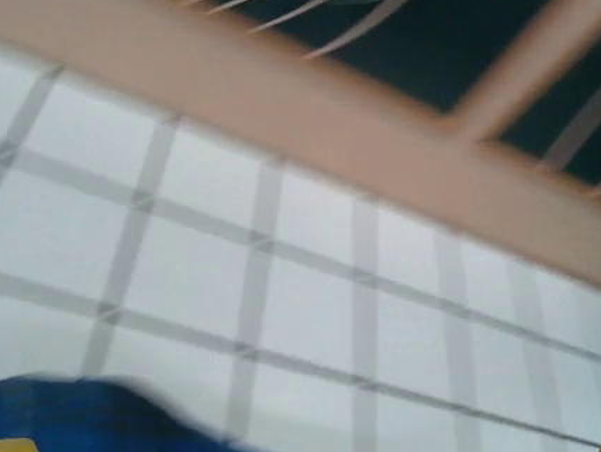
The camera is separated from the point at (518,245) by 60.2 centimeters.
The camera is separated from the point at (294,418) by 38.4 centimeters.
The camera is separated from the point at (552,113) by 47.0 centimeters.
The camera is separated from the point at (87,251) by 38.7 centimeters.
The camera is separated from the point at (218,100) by 48.2 centimeters.
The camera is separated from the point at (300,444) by 37.6 centimeters.
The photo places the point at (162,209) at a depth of 43.5 centimeters.
